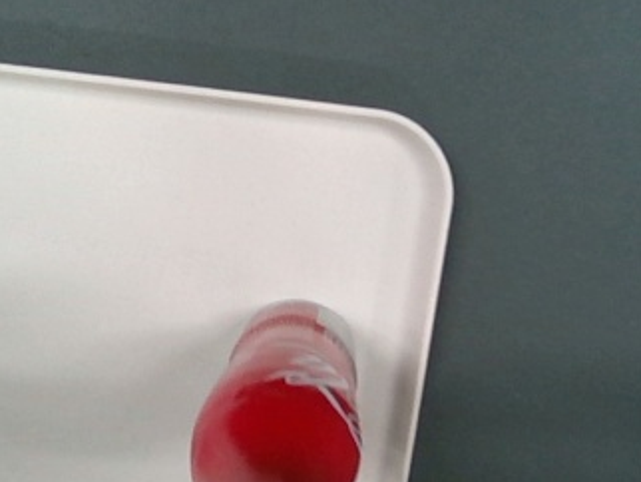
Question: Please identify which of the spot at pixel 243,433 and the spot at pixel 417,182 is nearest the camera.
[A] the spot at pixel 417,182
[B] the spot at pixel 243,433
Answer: [B]

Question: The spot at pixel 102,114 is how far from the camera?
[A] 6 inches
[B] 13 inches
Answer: [B]

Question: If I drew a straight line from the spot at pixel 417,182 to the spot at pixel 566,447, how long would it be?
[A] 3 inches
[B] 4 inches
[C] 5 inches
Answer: [C]

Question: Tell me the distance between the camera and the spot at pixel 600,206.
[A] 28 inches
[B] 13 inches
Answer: [B]

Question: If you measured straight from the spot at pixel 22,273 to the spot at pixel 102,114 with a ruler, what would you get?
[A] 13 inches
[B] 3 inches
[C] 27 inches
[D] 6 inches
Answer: [B]

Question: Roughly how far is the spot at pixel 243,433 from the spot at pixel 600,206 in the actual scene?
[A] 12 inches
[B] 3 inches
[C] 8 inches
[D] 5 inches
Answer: [C]

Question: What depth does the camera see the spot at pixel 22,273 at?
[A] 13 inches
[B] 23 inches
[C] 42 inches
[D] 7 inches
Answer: [A]

